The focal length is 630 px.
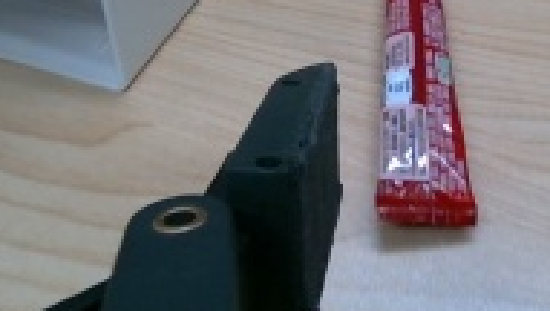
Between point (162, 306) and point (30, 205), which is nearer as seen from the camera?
point (162, 306)

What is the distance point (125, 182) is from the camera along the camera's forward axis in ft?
0.636

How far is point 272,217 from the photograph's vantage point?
0.255 ft

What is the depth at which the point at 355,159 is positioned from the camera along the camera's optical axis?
18.7cm

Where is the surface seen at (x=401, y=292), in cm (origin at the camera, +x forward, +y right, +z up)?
(16.0, 3.3, -3.5)

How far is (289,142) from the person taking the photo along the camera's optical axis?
8.2 cm

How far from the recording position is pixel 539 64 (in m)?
0.198

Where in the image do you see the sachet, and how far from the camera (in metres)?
(416, 64), 0.188 metres

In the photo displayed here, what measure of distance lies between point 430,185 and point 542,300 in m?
0.041

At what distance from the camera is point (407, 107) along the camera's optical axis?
0.180 meters

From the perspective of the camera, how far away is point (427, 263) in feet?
0.537

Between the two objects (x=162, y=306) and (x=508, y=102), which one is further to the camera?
(x=508, y=102)

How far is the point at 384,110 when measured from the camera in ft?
0.604

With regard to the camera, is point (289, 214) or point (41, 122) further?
point (41, 122)

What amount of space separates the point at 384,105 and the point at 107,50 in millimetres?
99

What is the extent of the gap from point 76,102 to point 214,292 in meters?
0.165

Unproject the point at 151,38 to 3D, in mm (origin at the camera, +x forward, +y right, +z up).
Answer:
(218, -40, 39)

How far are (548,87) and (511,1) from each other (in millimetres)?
44
